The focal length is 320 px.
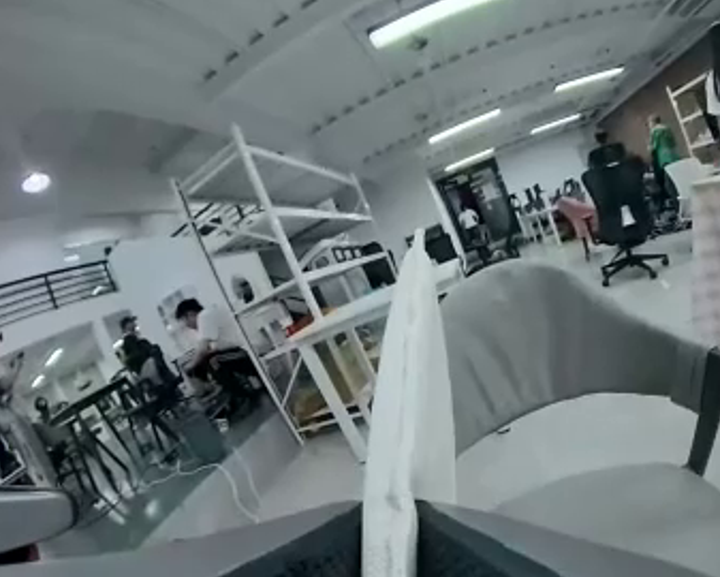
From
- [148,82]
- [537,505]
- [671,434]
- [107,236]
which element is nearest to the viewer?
[537,505]

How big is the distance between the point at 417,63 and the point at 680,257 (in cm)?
346.9

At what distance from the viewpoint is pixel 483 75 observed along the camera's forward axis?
13.552 ft

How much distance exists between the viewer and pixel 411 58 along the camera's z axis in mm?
3349

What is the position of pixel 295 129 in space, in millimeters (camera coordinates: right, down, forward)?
(-821, -2006, 3978)

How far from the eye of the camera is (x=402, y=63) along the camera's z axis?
3384mm

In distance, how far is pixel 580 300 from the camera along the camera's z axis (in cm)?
46.2

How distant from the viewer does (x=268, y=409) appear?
89.53 inches

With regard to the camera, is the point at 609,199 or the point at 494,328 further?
the point at 609,199

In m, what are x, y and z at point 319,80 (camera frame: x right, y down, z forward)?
(-0.460, -2.206, 3.234)

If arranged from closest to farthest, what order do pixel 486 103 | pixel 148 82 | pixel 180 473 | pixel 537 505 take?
1. pixel 537 505
2. pixel 180 473
3. pixel 148 82
4. pixel 486 103

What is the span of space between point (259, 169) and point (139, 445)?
257.8 centimetres

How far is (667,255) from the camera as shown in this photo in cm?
221.1

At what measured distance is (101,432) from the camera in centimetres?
329.1

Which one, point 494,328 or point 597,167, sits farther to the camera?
point 597,167

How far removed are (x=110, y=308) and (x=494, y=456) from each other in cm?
787.4

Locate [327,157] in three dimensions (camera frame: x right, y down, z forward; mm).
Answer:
(-501, -1990, 4863)

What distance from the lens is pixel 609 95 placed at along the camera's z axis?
4.703m

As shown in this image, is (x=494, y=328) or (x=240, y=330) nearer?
(x=494, y=328)

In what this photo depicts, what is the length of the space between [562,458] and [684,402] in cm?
82.3

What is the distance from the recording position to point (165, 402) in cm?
277.7

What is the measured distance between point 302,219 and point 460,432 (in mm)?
2054

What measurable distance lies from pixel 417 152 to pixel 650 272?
4492 millimetres
